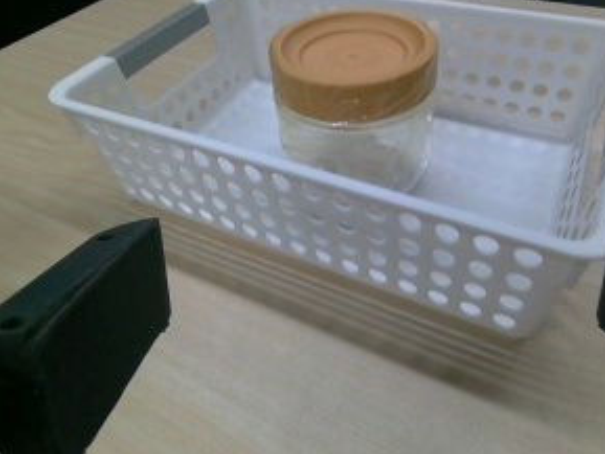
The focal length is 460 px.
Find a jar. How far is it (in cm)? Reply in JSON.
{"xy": [352, 101], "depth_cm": 19.2}
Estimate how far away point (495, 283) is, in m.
0.169
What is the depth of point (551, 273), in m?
0.151
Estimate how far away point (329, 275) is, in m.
0.227
